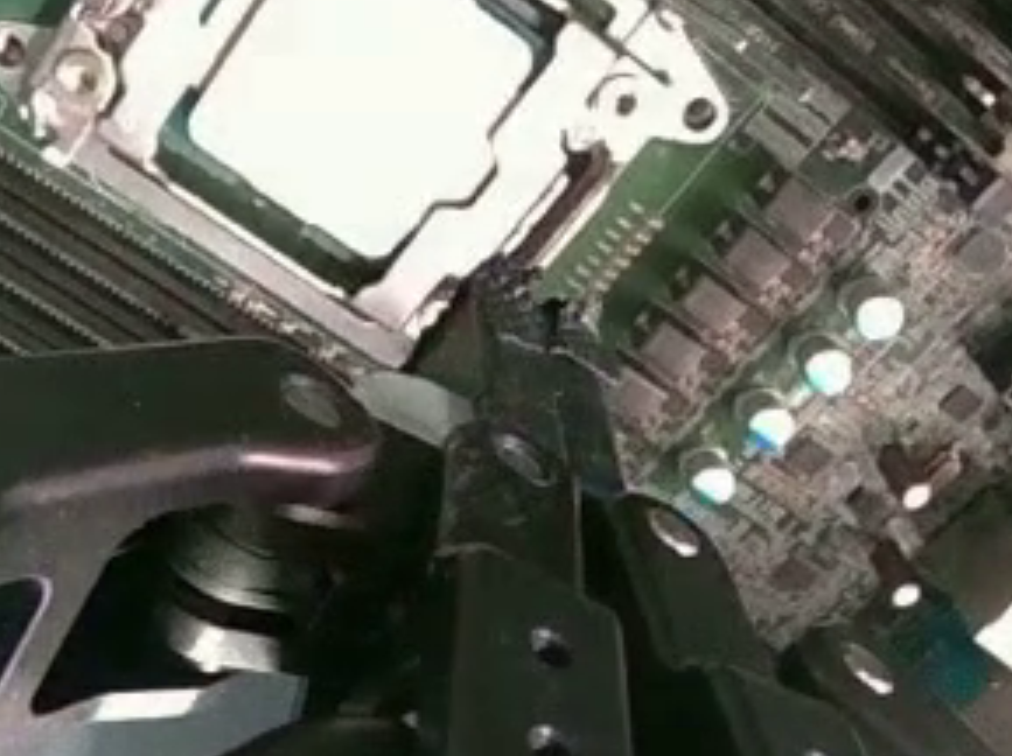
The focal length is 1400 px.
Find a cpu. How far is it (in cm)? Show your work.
Position in the image: (355, 68)
Edge pixels: (251, 17), (485, 171)
Size in pixels = √((485 - 251)² + (171 - 17)²) = 280 px
Actual size ≈ 4.2 cm
Depth = focal length × actual size / size in pixels = 1400 × 4.2 / 280 = 21.0 cm
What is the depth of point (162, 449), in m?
0.10
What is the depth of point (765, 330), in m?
0.24
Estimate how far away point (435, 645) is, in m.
0.09
